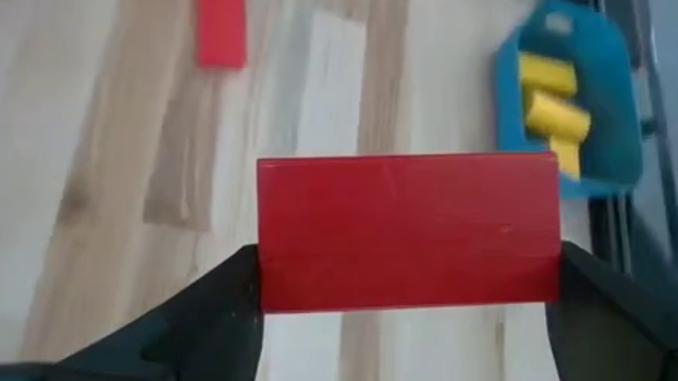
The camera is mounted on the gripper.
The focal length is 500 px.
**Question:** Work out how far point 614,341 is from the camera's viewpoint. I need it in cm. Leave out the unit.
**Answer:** 6.9

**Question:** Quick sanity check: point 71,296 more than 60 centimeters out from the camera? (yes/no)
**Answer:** no

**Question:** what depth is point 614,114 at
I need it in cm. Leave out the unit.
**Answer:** 42.0

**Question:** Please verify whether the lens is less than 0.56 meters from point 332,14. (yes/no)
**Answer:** yes

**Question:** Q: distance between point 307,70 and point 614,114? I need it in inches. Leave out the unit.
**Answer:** 10.4

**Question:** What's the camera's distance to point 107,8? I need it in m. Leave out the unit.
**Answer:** 0.315

